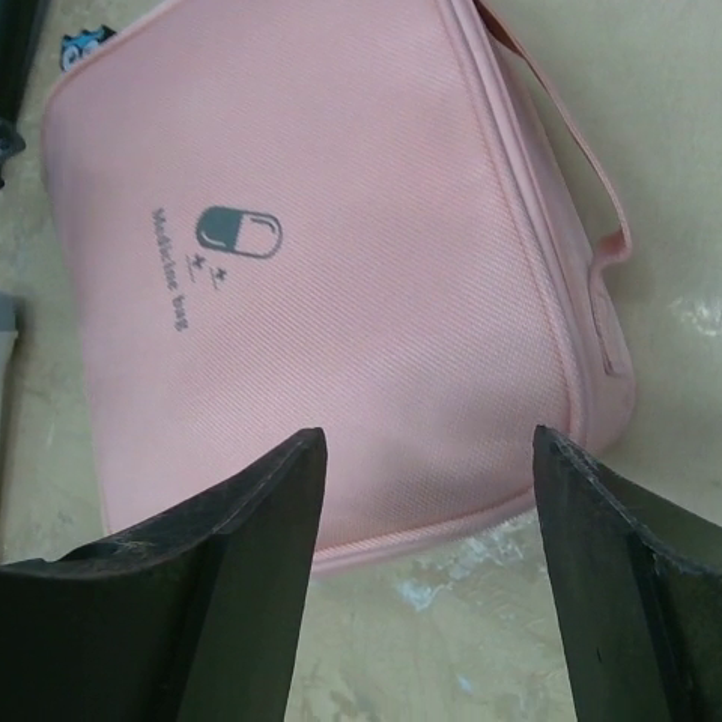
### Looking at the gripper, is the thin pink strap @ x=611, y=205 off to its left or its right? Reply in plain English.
Right, that's it.

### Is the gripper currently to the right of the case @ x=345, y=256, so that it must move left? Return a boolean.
true

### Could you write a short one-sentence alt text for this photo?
A pink zip-up style bag with a capsule printed on it lies on a pale, marked surface between two dark gripper fingers.

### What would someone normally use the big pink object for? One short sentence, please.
It is normally used for storing and carrying medicines.

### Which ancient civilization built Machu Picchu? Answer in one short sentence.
Machu Picchu was built by the Inca in the 15th century.

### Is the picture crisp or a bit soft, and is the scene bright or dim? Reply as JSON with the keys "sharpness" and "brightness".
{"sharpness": "a bit soft", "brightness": "dim"}

